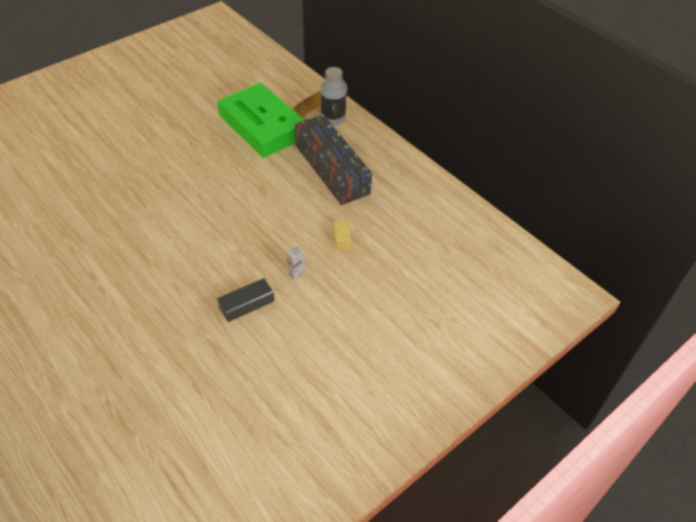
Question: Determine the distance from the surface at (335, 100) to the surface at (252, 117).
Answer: ~16 cm

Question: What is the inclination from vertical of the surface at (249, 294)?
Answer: ~89 deg

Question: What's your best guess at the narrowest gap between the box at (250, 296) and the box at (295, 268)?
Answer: ~4 cm

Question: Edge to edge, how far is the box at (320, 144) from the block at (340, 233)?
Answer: ~6 cm

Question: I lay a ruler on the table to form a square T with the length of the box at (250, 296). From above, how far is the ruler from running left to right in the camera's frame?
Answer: ~57 deg

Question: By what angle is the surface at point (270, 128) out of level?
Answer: ~1 deg

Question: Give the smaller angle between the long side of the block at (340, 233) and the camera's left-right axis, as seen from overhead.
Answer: ~81 deg

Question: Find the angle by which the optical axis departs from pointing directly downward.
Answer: ~40 deg

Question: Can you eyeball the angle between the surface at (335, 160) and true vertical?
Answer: ~90 deg

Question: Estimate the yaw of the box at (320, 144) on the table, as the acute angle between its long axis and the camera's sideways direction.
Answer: ~61 deg

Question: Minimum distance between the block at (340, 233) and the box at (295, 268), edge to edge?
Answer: ~7 cm

